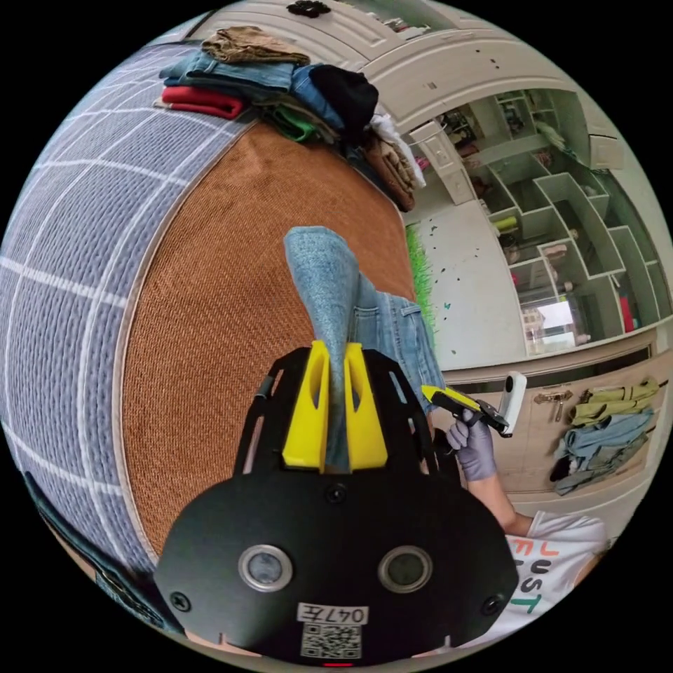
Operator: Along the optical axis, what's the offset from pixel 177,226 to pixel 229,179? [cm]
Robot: 7.3 cm
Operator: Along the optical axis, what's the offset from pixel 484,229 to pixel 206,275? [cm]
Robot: -131.2 cm
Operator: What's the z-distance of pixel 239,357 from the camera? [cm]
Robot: 29.7 cm
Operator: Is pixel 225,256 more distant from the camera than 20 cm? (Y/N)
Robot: Y
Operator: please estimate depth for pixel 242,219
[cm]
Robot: 33.2 cm
